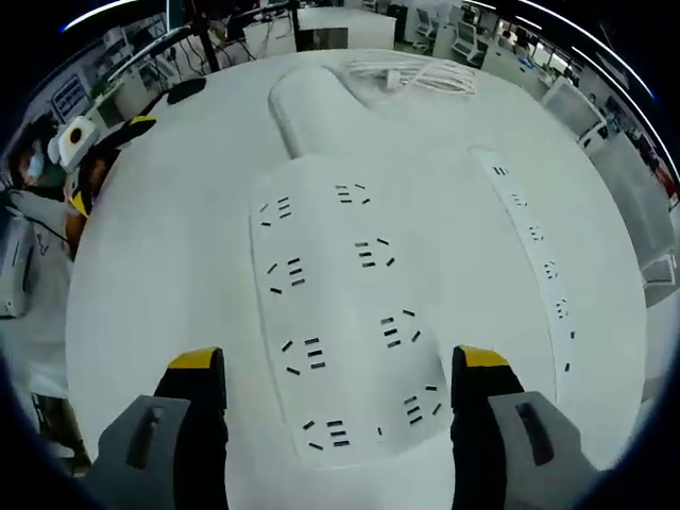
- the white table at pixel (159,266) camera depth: 16.0cm.
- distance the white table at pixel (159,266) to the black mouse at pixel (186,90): 42.0cm.
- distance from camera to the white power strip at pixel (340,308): 11.2cm.
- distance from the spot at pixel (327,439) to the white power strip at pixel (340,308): 7.1cm.
